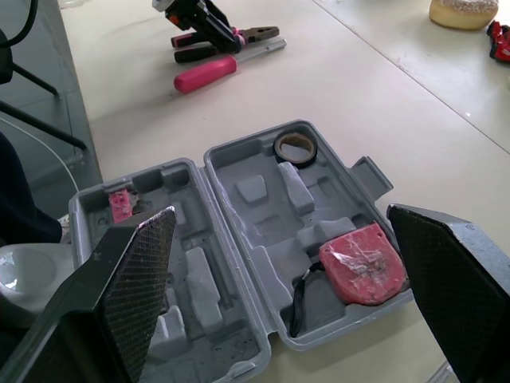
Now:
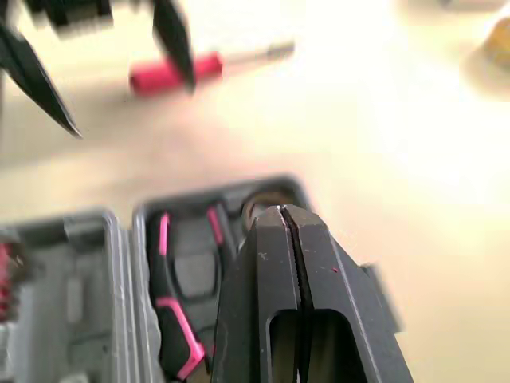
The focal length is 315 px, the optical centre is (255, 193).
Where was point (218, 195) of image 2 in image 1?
[256, 138]
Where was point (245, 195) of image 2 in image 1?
[274, 137]
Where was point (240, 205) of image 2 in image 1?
[272, 143]
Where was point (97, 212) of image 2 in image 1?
[180, 160]
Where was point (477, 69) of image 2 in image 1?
[425, 33]
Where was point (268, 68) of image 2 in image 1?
[269, 59]
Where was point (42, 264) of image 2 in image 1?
[149, 201]
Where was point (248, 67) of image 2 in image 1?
[254, 61]
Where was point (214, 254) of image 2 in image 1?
[262, 175]
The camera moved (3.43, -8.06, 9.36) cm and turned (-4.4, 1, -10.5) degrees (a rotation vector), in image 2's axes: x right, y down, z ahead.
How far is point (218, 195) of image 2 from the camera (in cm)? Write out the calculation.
In image 1: (256, 138)
Lens distortion: small
With the camera's turn undone = (256, 138) rotated by (4.4, -1, 10.5) degrees = (263, 113)
Shift in y = 113 - 195 = -82 px
Pixels from centre = 113 - 193 = -80 px
Depth = (focal length * move down - pixels from centre * move ahead) / shift = (315 * (-8.06) - (-80) * 9.36) / (-82) = (-2538.9 - (-748.8)) / (-82) = -1790.1 / (-82) = 21.8 cm
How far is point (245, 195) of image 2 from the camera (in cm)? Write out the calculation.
In image 1: (274, 137)
Lens distortion: small
With the camera's turn undone = (274, 137) rotated by (4.4, -1, 10.5) degrees = (281, 116)
Shift in y = 116 - 195 = -79 px
Pixels from centre = 116 - 193 = -77 px
Depth = (focal length * move down - pixels from centre * move ahead) / shift = (315 * (-8.06) - (-77) * 9.36) / (-79) = (-2538.9 - (-720.72)) / (-79) = -1818.18 / (-79) = 23.0 cm
